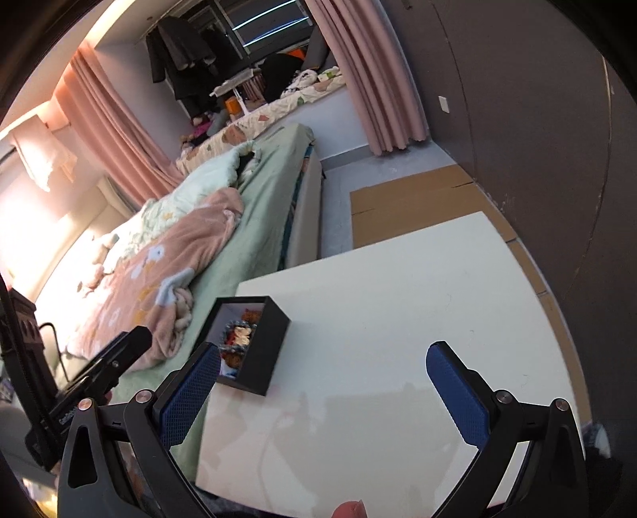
Query: Which of the two, the box located at (255, 343) or the spot at pixel (206, 155), is further from the camera?
Result: I think the spot at pixel (206, 155).
Query: Can you tell if the spot at pixel (358, 375) is more than 10 centimeters away from the camera? Write 1 for yes and 0 for no.
Result: 1
Query: distance camera the spot at pixel (111, 293)
No need to be exact.
Result: 80 centimeters.
Query: Estimate the camera's range to the spot at pixel (373, 191). No need to be exact.
Result: Maybe 131 centimeters.
Query: How far do you reckon the box located at (255, 343) is from the spot at pixel (358, 375)? No need to be exact.
Result: 12 centimeters or so.
Query: Has the spot at pixel (472, 240) got more than 36 centimeters of space between it and the camera? Write 1 for yes and 0 for no.
Result: 0
